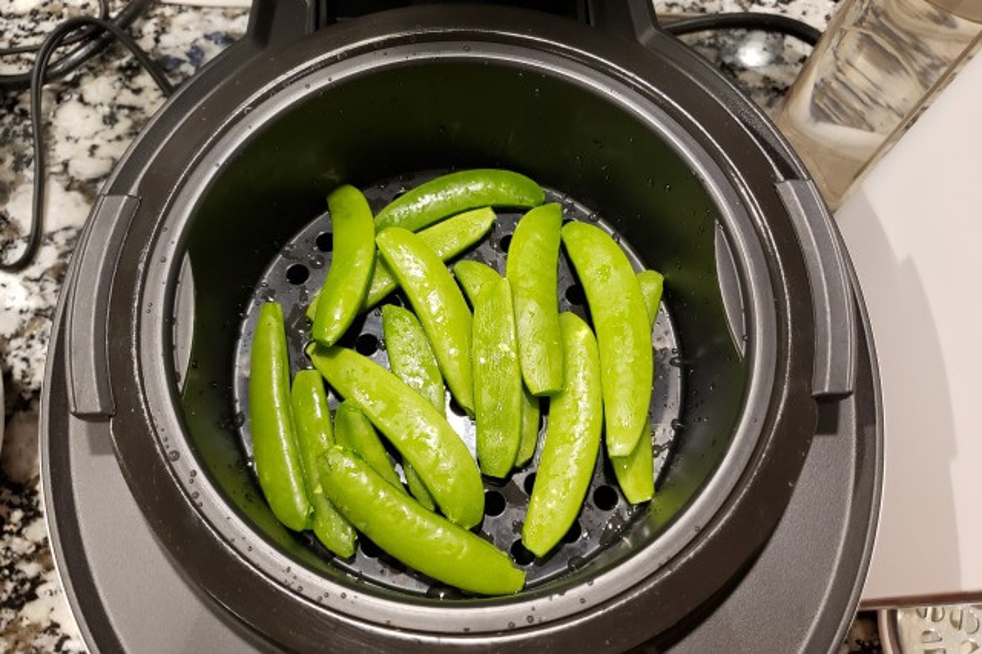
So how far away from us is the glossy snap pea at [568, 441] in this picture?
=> 16.4 in
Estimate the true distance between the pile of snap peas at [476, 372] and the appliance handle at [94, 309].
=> 5.3 in
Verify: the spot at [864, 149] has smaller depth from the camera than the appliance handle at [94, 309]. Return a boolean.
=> False
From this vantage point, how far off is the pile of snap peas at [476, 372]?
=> 16.6 in
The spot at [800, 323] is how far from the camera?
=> 15.1 in
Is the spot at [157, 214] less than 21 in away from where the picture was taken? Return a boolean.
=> True
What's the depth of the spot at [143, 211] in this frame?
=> 15.4 in
